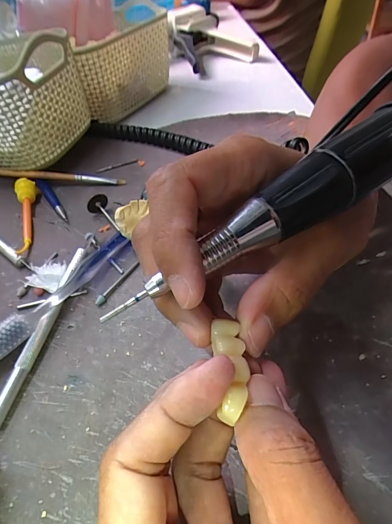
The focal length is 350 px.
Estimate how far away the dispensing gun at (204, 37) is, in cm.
51.3
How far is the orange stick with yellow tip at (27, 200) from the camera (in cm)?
28.1
